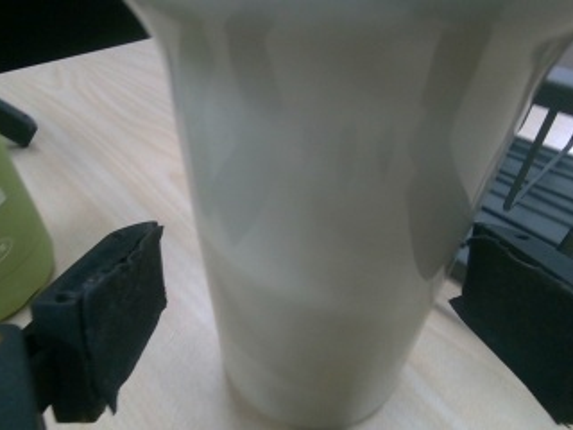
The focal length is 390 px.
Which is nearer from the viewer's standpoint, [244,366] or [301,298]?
[301,298]

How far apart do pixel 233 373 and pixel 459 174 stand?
11.2cm

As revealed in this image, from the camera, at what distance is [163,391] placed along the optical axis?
15.5 centimetres

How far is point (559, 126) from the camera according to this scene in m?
0.326

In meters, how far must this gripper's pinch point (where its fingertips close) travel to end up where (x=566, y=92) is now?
0.100

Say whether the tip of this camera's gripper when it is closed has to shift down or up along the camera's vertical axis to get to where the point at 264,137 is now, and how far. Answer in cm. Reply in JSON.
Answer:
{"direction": "up", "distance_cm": 2.0}

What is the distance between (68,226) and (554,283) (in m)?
0.237

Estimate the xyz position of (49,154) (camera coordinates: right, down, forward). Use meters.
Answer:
(-0.178, -0.045, 0.286)

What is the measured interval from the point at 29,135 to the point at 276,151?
11.38 inches

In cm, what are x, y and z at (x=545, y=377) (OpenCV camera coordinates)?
(4.9, 3.1, 7.4)

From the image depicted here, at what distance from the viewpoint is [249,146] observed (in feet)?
0.233

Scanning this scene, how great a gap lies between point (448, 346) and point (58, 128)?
1.059 feet

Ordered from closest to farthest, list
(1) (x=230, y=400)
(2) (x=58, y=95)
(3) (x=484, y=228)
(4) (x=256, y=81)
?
1. (4) (x=256, y=81)
2. (3) (x=484, y=228)
3. (1) (x=230, y=400)
4. (2) (x=58, y=95)

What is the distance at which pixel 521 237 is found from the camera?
3.41 inches

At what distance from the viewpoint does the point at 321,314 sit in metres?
0.080

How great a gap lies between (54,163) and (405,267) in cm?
28.0

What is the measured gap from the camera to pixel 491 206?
0.206 meters

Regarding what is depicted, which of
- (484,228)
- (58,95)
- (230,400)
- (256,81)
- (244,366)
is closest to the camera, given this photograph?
(256,81)

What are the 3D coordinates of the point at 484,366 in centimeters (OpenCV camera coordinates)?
(8.4, 6.4, 16.6)

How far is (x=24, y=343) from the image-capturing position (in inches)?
2.33

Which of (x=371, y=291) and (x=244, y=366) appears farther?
(x=244, y=366)

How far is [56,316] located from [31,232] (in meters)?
0.141

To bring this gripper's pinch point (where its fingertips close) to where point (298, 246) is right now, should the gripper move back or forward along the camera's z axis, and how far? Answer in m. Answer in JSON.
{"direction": "back", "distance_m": 0.035}

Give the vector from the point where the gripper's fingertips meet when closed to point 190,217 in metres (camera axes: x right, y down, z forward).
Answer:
(-0.064, -0.005, 0.122)

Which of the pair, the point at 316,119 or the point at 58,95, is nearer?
the point at 316,119

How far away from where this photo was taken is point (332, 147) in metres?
0.067

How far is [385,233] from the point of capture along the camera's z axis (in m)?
0.080
